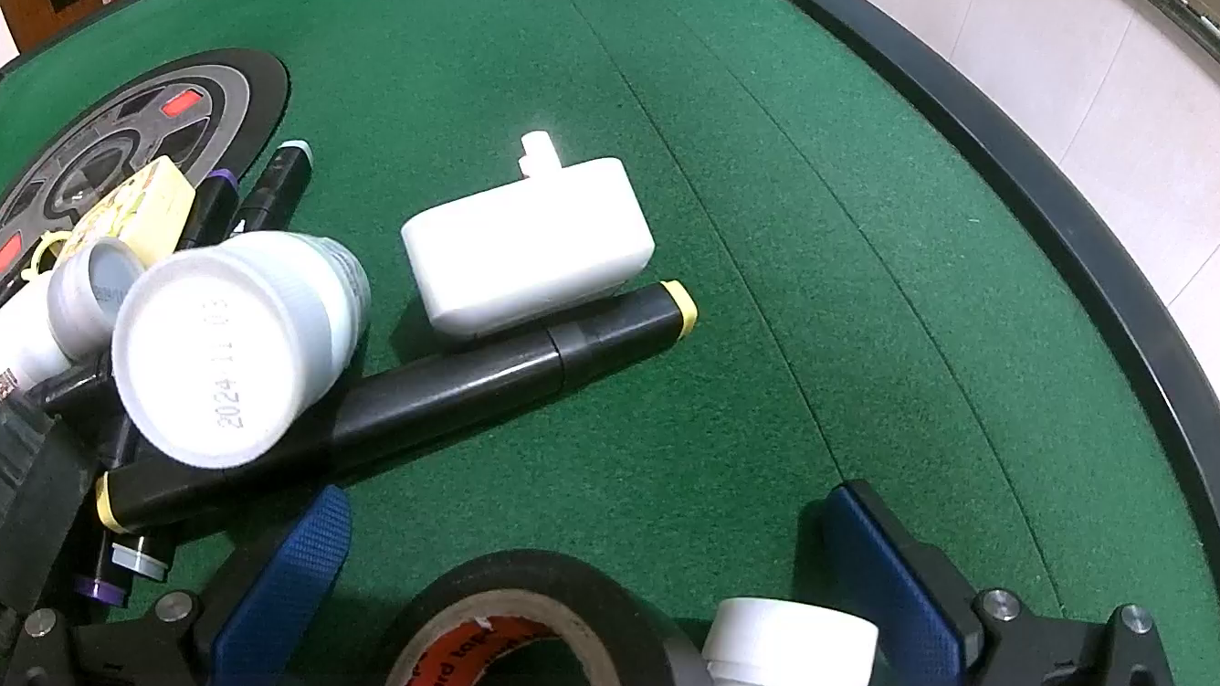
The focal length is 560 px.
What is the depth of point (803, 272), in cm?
15.1
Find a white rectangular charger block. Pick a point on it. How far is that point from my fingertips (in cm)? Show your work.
Where the fingertips would meet: at (592, 472), depth ≈ 12.9 cm
White rectangular charger block: at (527, 251), depth ≈ 11.4 cm
Ahead = object depth - fingertip depth = 11.4 - 12.9 = -1.5 cm
Right of the fingertips ≈ -1.3 cm
Down from the fingertips ≈ -5.0 cm
Straight-line distance = sqrt(ahead^2 + right^2 + down^2) = sqrt((-1.5)^2 + (-1.3)^2 + (-5.0)^2) = 5.4 cm
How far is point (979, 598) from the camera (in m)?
0.06
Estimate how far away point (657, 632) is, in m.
0.07
